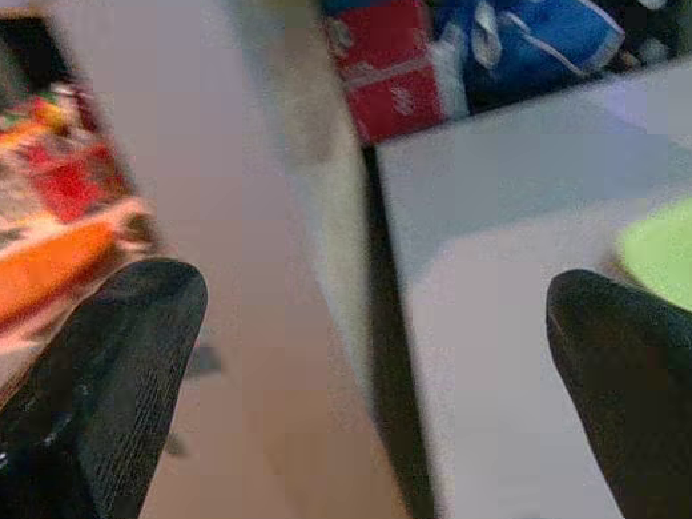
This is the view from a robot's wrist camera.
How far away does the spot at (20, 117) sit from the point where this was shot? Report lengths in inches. Roughly 32.7 in
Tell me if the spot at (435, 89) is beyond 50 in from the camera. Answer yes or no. No
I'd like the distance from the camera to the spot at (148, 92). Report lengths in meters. Roughly 0.279 m
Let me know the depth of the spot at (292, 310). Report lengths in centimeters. Roughly 34.3 cm
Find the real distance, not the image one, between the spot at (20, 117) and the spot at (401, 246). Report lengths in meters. Roughly 0.687 m
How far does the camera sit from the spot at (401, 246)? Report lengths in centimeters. Roughly 50.3 cm
